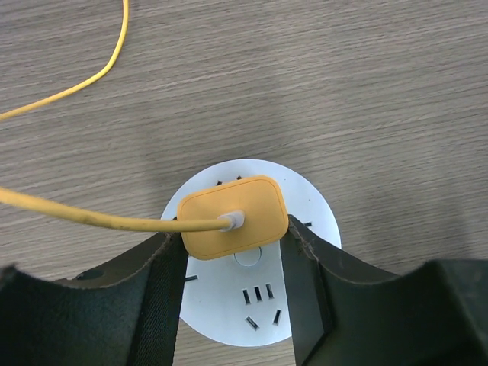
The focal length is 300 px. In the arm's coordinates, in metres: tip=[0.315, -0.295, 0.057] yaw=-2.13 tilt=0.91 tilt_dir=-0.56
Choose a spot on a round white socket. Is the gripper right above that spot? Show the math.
Round white socket: pixel (258, 305)
Where the gripper would land: (238, 221)
Offset right in the image: about 0.011 m
Offset up in the image: about -0.046 m
Image right, in the arm's axes = (cos(yaw), sin(yaw)) = (cos(-2.13), sin(-2.13)) = (-0.531, -0.848)
Image up, in the arm's axes = (-sin(yaw), cos(yaw)) = (0.848, -0.531)
Move = offset right * image right + offset up * image up = 0.011 * (-0.531, -0.848) + (-0.046) * (0.848, -0.531) = (-0.045, 0.015) m
Goal = tip + move = (0.315, -0.295) + (-0.045, 0.015) = (0.270, -0.280) m
Distance to move = sqrt((-0.045)^2 + 0.015^2) = 0.047 m
Lined up (within 0.02 m)? 0.047 >= 0.02, so no
